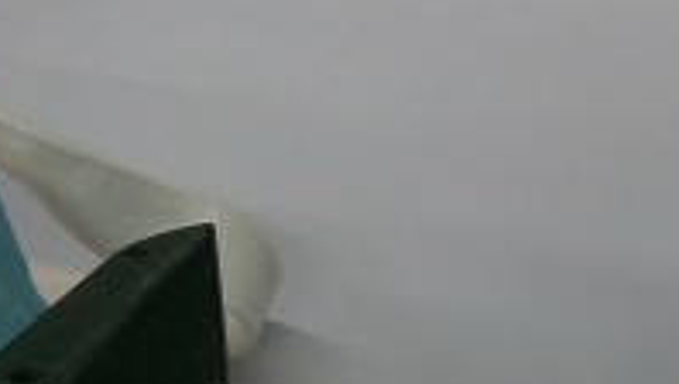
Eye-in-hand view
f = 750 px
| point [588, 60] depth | 30 centimeters |
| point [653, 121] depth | 27 centimeters |
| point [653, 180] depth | 25 centimeters |
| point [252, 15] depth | 36 centimeters |
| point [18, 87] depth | 33 centimeters |
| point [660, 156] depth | 26 centimeters |
